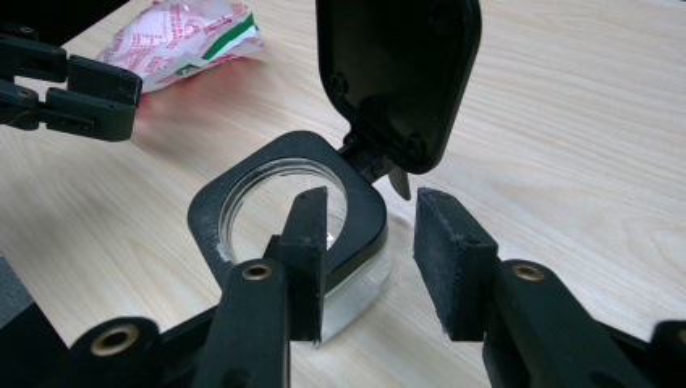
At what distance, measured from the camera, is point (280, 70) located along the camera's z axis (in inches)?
12.97

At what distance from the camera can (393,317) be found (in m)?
0.200

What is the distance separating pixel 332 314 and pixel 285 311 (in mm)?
137

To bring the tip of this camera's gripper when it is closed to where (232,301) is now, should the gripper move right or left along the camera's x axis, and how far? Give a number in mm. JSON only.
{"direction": "left", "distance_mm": 28}

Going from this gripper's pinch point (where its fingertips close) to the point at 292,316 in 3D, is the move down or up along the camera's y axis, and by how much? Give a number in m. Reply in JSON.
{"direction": "down", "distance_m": 0.020}

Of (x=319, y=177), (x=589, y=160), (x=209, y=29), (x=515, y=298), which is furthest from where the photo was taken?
(x=209, y=29)

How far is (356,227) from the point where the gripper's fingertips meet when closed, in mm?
29

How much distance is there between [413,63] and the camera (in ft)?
0.368

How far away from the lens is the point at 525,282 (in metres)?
0.067

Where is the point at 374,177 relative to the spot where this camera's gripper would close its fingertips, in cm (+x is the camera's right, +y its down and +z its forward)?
(0.5, -1.4, 4.5)

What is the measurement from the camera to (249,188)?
0.170 m

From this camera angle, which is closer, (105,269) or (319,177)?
(319,177)

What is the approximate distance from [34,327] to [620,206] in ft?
1.556

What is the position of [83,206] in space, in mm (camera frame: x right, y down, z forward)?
(-208, 10, 280)

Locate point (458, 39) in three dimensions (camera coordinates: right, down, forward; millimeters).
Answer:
(31, -41, 92)

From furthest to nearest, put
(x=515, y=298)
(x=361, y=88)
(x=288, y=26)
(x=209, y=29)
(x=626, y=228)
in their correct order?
(x=288, y=26), (x=209, y=29), (x=626, y=228), (x=361, y=88), (x=515, y=298)

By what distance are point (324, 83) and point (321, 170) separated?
0.132 feet

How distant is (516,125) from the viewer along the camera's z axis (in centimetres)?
25.5

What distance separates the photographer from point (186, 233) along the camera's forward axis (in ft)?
0.825

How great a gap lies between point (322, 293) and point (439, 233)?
3.1 centimetres

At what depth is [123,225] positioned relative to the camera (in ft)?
0.865

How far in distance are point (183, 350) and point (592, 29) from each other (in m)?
0.374

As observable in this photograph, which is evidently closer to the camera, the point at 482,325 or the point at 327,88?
the point at 482,325

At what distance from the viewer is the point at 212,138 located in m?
0.297

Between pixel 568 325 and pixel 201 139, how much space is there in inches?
11.63

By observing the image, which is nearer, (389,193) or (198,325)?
(198,325)

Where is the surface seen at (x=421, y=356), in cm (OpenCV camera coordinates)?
(4.2, 8.7, 18.7)
